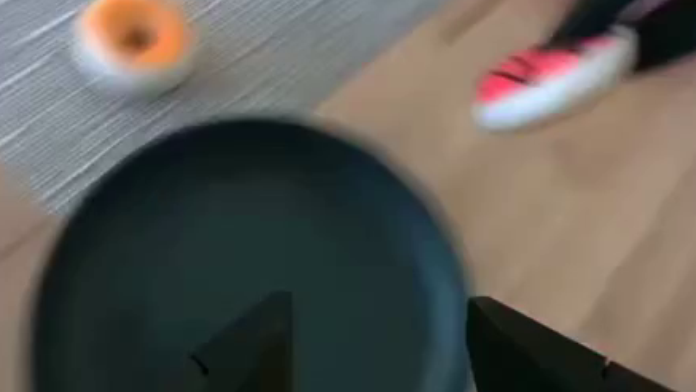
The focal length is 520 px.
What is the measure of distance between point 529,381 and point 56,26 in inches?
10.09

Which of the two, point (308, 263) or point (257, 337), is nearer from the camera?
point (257, 337)

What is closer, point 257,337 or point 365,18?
point 257,337

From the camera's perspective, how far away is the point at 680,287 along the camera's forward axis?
356 mm

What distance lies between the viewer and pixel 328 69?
0.955ft

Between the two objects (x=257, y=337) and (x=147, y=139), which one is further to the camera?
(x=147, y=139)

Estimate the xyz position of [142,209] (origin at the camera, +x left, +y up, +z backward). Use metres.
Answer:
(0.092, -0.006, -0.228)

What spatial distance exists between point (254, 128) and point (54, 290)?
0.377 feet

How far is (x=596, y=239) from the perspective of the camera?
1.104 feet

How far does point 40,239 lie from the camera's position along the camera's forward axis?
221 millimetres

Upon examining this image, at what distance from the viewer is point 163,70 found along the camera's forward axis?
0.247 m

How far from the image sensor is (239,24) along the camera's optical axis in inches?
10.91

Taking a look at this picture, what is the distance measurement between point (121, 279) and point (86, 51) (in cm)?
10.8

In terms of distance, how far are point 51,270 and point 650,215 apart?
366mm

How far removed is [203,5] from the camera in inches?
10.70

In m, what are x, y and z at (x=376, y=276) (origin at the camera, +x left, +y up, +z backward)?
(-0.015, -0.042, -0.269)

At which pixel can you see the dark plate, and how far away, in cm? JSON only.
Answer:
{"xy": [226, 271], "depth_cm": 24.2}

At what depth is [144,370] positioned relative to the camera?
217 mm
